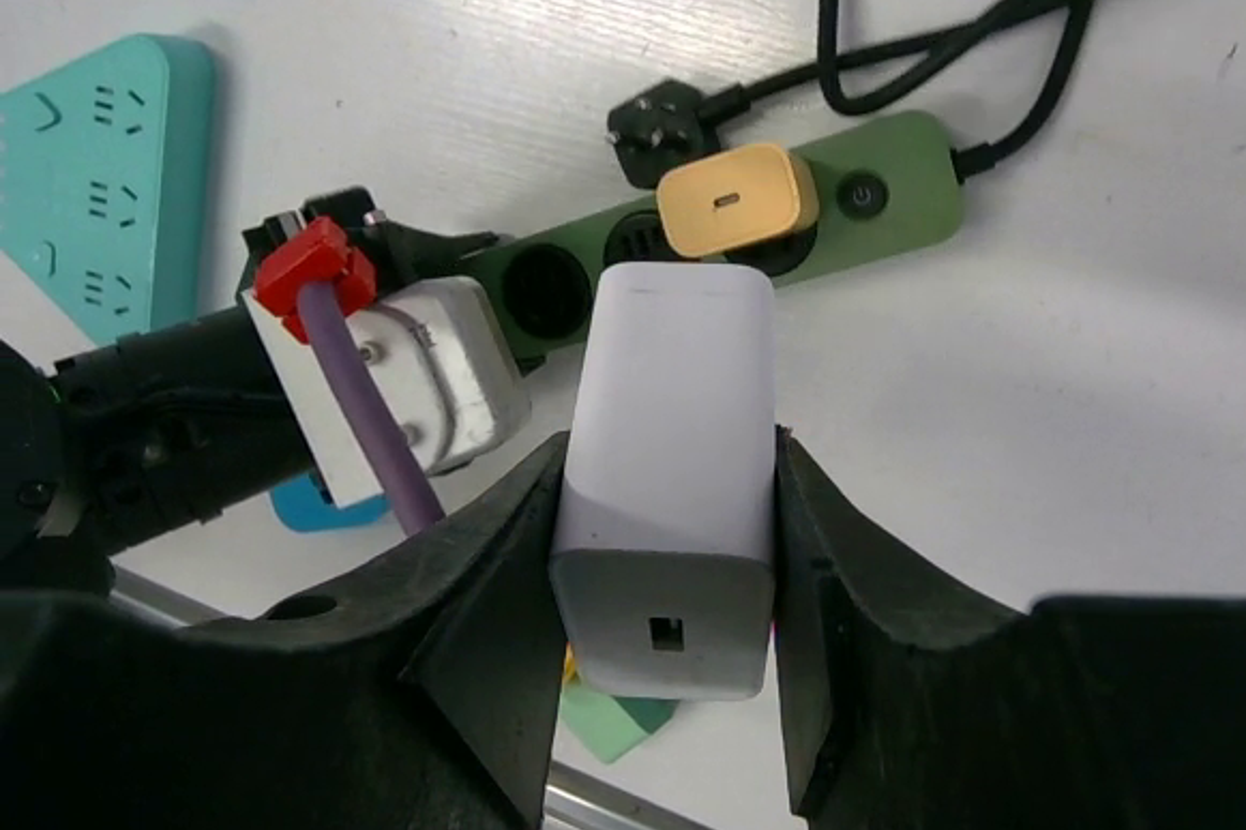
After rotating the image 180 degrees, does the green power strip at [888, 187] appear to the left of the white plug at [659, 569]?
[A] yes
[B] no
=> A
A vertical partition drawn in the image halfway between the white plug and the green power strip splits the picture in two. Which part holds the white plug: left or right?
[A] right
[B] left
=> B
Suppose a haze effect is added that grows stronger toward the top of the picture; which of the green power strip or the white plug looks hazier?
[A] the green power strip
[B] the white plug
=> A
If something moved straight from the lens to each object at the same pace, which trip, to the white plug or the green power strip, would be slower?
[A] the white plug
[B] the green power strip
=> B
